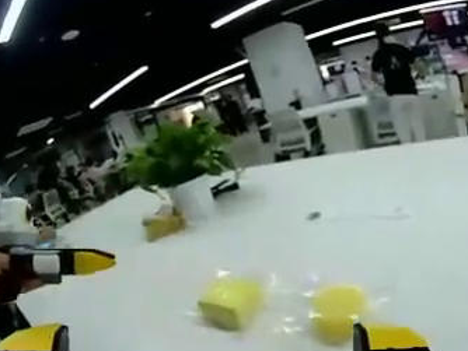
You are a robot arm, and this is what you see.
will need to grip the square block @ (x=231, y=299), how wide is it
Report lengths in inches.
Around 3.8 in across.
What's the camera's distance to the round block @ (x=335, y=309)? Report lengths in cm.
Roughly 32.3 cm from the viewpoint.
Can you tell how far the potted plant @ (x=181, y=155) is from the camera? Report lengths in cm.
Depth: 92.6 cm.
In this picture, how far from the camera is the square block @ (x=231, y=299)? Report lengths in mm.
Approximately 421 mm.
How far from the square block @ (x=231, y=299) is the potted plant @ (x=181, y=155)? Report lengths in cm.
That's roughly 59.4 cm.
